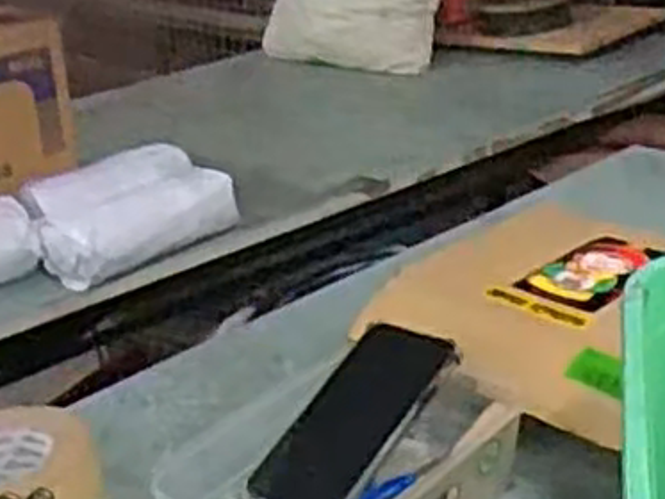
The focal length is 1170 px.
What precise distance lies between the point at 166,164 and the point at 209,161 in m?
0.201

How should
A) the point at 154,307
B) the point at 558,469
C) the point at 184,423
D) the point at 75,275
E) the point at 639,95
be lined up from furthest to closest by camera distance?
the point at 639,95
the point at 154,307
the point at 75,275
the point at 184,423
the point at 558,469

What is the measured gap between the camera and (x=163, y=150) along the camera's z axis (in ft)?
6.025

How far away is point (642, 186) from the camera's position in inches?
54.85

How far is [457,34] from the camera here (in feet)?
8.918

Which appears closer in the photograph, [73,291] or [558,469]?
[558,469]

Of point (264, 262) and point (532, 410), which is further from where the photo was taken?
point (264, 262)

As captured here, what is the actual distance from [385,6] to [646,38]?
22.95 inches

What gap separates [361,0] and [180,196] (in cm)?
117.6

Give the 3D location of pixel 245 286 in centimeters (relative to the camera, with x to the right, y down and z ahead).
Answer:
(-13.5, 5.7, 181.7)

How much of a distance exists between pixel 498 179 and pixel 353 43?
81.8cm

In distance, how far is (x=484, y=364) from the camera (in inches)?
34.04

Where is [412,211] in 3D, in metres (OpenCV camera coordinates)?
(0.132, -0.063, 1.940)

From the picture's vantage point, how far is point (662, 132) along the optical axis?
227.0 centimetres

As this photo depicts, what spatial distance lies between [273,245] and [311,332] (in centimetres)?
73.7

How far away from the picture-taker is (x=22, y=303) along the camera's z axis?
1.565 meters

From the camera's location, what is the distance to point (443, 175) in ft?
6.409

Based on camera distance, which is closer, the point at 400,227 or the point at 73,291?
the point at 73,291

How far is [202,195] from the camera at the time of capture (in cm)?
166.0

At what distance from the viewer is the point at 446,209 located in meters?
1.986

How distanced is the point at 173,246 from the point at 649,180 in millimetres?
647

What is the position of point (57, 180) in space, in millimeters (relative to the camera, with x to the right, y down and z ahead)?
(-401, -100, 1705)

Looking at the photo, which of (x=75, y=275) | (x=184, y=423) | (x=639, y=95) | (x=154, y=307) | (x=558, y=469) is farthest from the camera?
(x=639, y=95)
